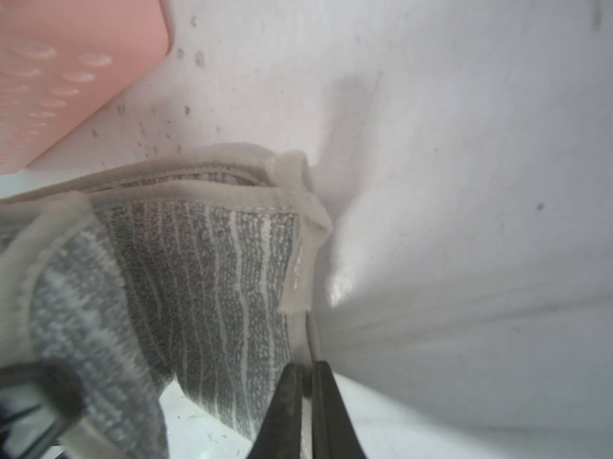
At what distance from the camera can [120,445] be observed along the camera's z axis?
79 millimetres

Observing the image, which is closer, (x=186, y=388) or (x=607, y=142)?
(x=607, y=142)

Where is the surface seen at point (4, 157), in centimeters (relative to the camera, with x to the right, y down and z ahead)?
(-18.7, -4.2, 16.1)

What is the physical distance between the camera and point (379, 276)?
0.079m

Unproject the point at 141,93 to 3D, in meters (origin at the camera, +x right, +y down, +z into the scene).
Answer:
(-0.071, -0.055, 0.112)

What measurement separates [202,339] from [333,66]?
0.379ft

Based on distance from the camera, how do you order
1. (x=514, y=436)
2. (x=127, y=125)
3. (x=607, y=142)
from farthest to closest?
1. (x=127, y=125)
2. (x=514, y=436)
3. (x=607, y=142)

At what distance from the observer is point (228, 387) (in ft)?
0.389

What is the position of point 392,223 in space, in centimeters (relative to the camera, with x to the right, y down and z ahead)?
(2.5, -0.2, 7.3)

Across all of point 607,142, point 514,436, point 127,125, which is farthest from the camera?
point 127,125

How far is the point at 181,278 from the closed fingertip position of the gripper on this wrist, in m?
0.067

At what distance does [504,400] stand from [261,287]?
0.079 meters

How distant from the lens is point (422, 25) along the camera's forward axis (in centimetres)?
5.7

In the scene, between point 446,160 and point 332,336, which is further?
point 332,336

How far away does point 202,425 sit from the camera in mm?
172

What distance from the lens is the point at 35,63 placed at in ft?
0.262

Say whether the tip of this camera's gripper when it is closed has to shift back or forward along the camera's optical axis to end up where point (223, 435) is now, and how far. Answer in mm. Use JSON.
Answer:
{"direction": "forward", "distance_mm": 65}

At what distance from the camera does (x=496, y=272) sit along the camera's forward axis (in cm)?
6.3

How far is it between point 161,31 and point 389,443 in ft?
0.529

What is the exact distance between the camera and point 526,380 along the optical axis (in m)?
0.066

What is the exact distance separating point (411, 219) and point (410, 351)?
4.0 cm

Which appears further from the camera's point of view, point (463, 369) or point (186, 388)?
point (186, 388)

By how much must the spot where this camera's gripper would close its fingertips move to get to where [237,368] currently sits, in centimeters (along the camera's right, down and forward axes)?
(-3.2, 0.6, 1.7)

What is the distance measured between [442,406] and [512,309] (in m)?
0.038

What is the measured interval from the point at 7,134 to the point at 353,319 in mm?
183

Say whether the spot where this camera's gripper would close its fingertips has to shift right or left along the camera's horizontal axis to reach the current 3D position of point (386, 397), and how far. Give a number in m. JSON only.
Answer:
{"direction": "right", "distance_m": 0.026}

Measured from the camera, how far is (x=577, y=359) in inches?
2.33
